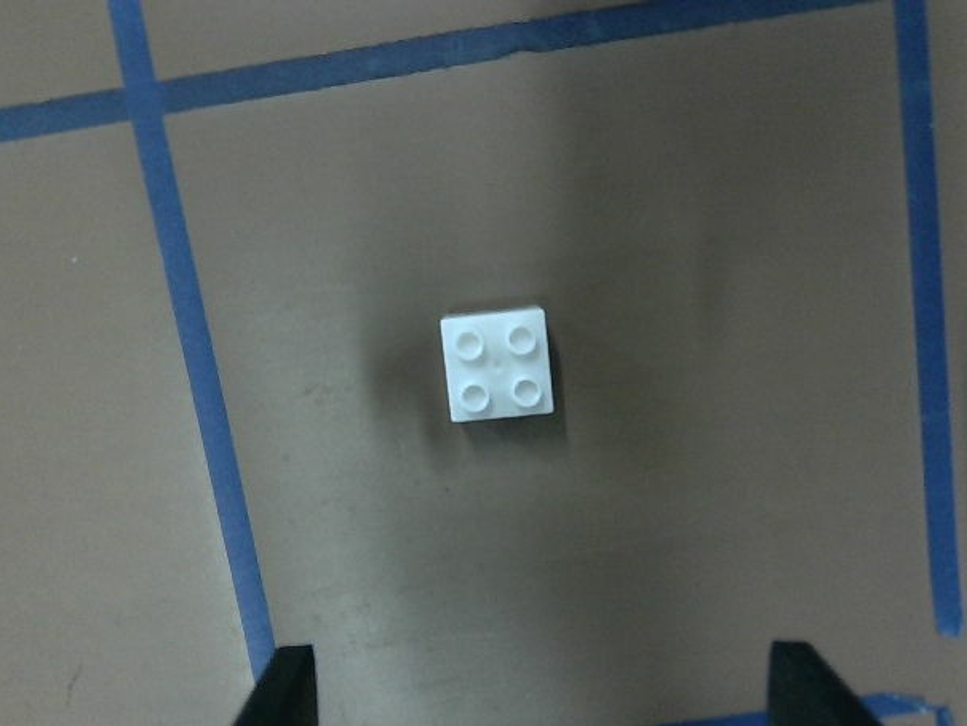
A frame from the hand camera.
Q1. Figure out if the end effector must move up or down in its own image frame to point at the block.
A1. up

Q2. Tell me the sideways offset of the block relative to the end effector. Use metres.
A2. left 0.010

